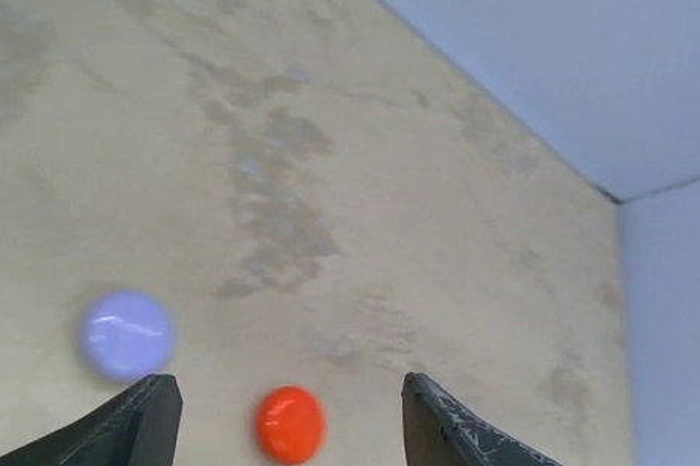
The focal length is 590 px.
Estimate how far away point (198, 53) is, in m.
0.405
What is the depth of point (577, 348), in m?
0.662
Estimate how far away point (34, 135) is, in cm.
31.9
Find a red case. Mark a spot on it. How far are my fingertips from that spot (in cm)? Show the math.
Where the fingertips would meet: pixel (286, 389), depth ≈ 14.8 cm
Red case: pixel (292, 427), depth ≈ 36.0 cm
Forward = object depth - fingertip depth = 36.0 - 14.8 = 21.2 cm
Right of the fingertips ≈ -0.8 cm
Down from the fingertips ≈ 5.8 cm
Straight-line distance = √(forward² + right² + down²) = √(21.2² + (-0.8)² + 5.8²) = 22.0 cm
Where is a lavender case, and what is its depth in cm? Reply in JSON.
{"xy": [125, 336], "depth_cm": 30.7}
